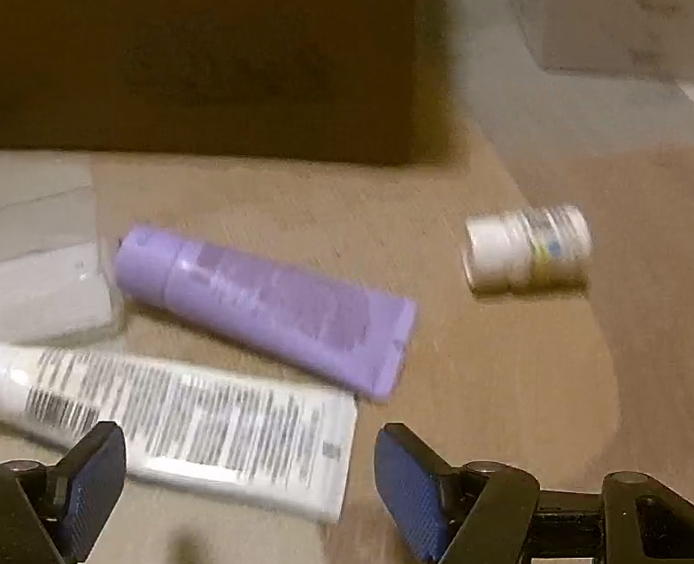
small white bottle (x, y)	[527, 249]
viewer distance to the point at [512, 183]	29.8 cm.
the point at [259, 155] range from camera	30.9 cm.
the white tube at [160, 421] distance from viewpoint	20.8 cm.
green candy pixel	Not in view.
